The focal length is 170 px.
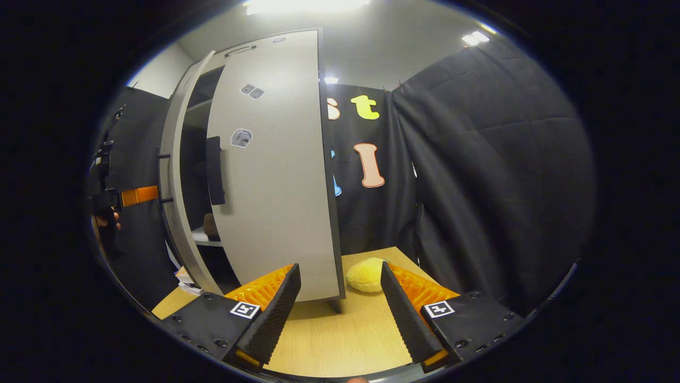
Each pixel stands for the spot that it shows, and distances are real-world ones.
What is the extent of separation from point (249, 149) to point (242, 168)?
0.044 meters

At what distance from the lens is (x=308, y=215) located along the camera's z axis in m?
0.340

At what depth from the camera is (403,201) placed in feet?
3.741

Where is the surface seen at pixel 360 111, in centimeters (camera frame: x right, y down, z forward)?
(14.8, -69.7, 109.8)

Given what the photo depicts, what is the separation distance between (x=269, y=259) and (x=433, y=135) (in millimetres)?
1062

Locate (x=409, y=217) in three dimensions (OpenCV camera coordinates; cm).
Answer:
(49.7, 18.3, 115.4)

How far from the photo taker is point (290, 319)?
385 millimetres

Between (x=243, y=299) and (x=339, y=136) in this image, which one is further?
(x=339, y=136)

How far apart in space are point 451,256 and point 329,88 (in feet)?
5.129

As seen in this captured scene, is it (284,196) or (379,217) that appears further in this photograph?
(379,217)

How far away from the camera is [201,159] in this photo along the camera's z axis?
1.623ft

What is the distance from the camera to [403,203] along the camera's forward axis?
3.739 ft

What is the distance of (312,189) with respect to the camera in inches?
13.22

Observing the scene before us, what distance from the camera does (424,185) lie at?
1.023 metres

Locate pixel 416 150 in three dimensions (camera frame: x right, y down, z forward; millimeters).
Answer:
(512, -342, 1030)

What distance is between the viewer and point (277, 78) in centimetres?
26.6

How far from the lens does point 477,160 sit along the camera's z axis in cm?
60.1

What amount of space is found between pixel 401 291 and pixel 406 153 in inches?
47.25

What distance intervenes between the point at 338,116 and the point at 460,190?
3.034 ft

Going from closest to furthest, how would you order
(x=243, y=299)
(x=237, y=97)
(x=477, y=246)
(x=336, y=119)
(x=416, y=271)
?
(x=243, y=299)
(x=237, y=97)
(x=477, y=246)
(x=416, y=271)
(x=336, y=119)

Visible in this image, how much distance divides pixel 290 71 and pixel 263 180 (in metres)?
0.292

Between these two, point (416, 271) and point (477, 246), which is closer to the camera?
point (477, 246)

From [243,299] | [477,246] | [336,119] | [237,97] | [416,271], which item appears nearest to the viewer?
[243,299]
